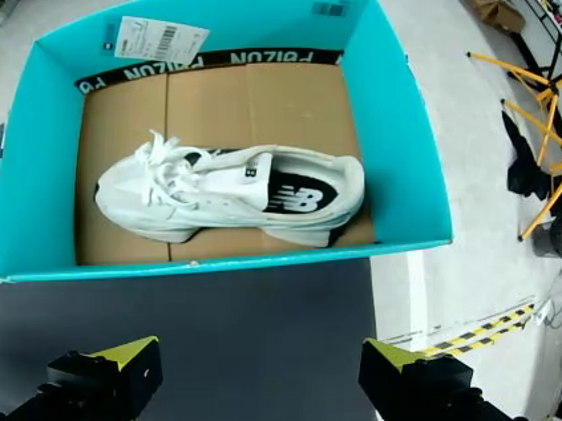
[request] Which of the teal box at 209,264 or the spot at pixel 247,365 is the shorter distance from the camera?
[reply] the teal box at 209,264
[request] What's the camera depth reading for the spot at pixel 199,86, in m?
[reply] 0.36 meters
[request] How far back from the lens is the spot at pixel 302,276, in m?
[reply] 0.33 meters
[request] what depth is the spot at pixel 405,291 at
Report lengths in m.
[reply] 1.13 meters
